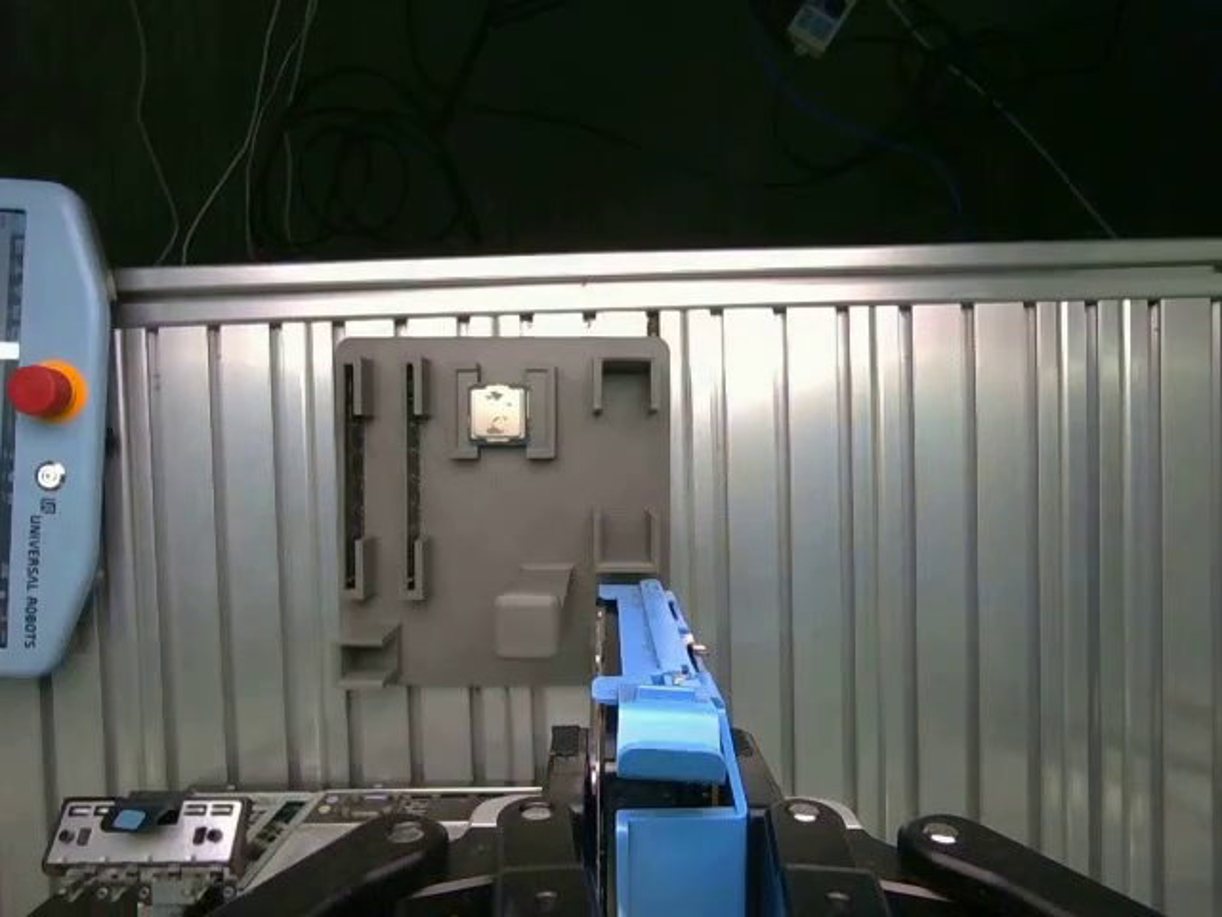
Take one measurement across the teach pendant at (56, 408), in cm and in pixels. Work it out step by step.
Physical size ≈ 28.7 cm
Endpoints: (56, 184), (56, 665)
Size in pixels = 665 − 184 = 481 px
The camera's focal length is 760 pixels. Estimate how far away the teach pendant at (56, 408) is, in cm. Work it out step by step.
Depth = focal length × physical size / size in pixels = 760 × 28.7 / 481 = 45.3 cm
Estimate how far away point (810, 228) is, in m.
1.307
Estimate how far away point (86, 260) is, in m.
0.443
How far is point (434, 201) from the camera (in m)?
1.308
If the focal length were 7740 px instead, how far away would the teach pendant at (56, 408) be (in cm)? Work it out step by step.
Depth = focal length × physical size / size in pixels = 7740 × 28.7 / 481 = 461.8 cm
